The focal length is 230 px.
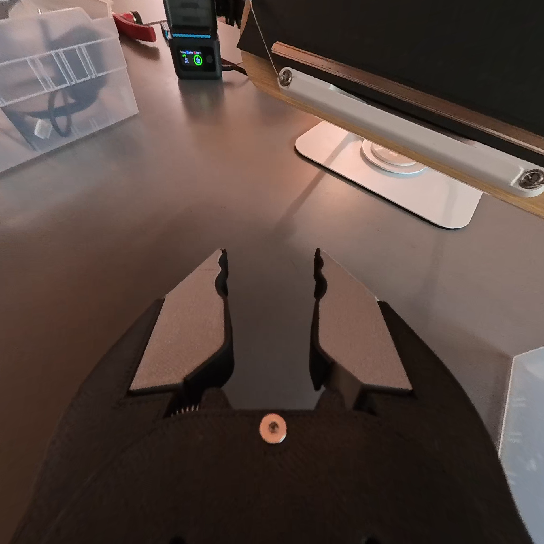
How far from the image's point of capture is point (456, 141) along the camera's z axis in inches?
6.00

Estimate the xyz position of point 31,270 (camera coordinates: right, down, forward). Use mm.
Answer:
(-195, -1, 185)

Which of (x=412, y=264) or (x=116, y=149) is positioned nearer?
(x=412, y=264)

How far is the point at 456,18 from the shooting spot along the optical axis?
0.465 ft

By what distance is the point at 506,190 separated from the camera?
15.4cm

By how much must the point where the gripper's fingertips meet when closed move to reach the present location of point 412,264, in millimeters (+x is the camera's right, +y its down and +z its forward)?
(133, 7, 63)

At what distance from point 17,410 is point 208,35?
1.605ft

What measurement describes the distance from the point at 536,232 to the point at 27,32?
53.3cm

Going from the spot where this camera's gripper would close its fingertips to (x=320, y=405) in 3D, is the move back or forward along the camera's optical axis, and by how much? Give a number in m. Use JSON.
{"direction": "back", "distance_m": 0.095}

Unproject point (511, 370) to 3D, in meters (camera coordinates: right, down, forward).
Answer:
(0.179, 0.074, 0.171)

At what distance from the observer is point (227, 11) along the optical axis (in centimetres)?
187.0

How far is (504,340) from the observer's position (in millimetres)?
183

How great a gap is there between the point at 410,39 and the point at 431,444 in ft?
0.749

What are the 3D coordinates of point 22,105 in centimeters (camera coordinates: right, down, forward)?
(-24.6, -16.4, 22.5)

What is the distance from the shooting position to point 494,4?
5.25 inches

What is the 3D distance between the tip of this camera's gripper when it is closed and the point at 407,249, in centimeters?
15.2

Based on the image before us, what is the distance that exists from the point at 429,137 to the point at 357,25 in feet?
0.320

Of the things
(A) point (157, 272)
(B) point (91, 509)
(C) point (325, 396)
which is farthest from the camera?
(A) point (157, 272)

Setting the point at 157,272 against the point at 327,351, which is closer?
the point at 327,351

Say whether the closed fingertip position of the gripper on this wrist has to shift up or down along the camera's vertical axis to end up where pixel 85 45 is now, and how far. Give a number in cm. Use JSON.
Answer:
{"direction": "up", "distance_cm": 21.9}

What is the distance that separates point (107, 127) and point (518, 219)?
51.0 centimetres

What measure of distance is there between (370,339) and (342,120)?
0.190m

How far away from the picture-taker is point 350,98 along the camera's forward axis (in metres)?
0.173

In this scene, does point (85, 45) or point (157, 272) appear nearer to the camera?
point (157, 272)

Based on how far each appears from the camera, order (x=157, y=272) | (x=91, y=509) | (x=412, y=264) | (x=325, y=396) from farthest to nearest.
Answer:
(x=412, y=264) > (x=157, y=272) > (x=325, y=396) > (x=91, y=509)

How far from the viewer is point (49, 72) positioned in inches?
8.88

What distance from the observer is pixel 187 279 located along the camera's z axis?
104mm
